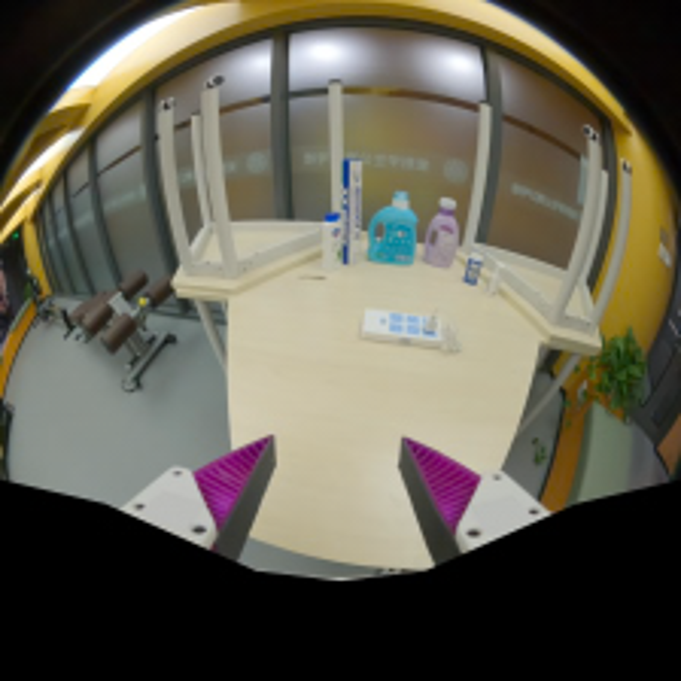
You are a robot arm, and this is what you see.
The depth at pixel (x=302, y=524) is 343 millimetres.
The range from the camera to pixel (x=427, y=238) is 937 millimetres.
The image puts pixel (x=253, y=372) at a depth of 578 millimetres.
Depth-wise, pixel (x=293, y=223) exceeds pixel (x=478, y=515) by 1052 millimetres.
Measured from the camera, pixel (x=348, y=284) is 857 millimetres away.
